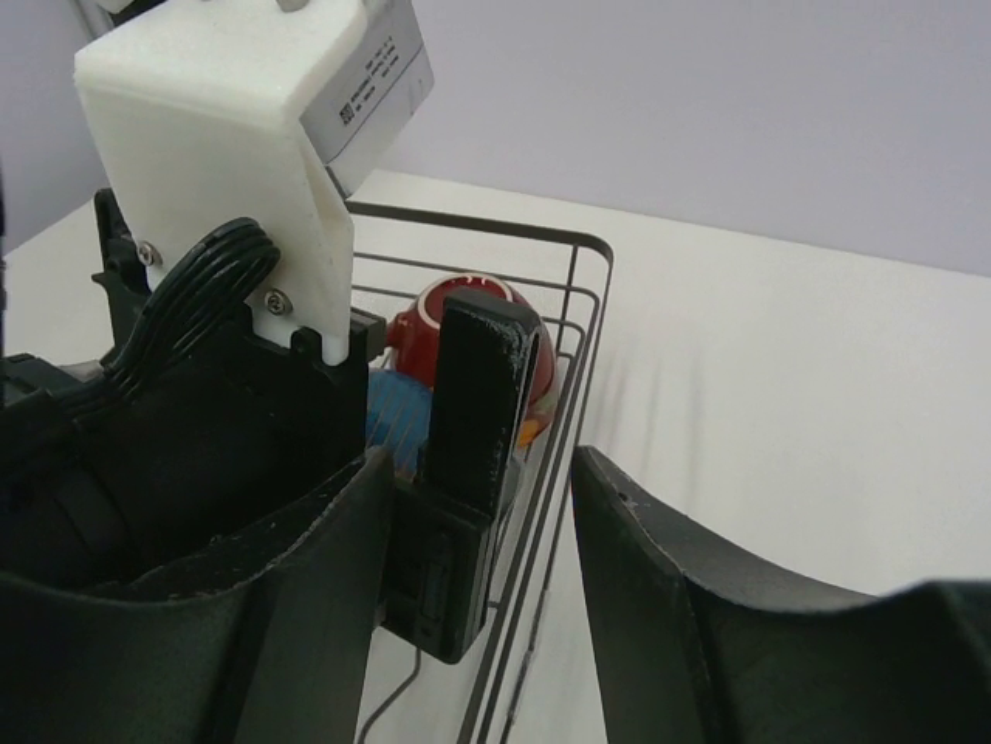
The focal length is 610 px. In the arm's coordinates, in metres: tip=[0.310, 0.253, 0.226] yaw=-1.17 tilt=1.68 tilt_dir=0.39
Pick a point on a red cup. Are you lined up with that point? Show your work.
Red cup: at (414, 329)
Where the gripper would land if lowered vertically: (480, 459)
Error right in the image ≈ -0.044 m
Error up in the image ≈ 0.174 m
Image right, in the arm's axes = (cos(yaw), sin(yaw)) = (cos(-1.17), sin(-1.17)) = (0.390, -0.921)
Image up, in the arm's axes = (-sin(yaw), cos(yaw)) = (0.921, 0.390)
Move = error right × image right + error up × image up = -0.044 × (0.390, -0.921) + 0.174 × (0.921, 0.390) = (0.143, 0.108) m
Goal = tip + move = (0.310, 0.253) + (0.143, 0.108) = (0.453, 0.361) m
Length of the move = √(0.143² + 0.108²) = 0.179 m
Lined up (within 0.02 m)? 0.179 ≥ 0.02, so no
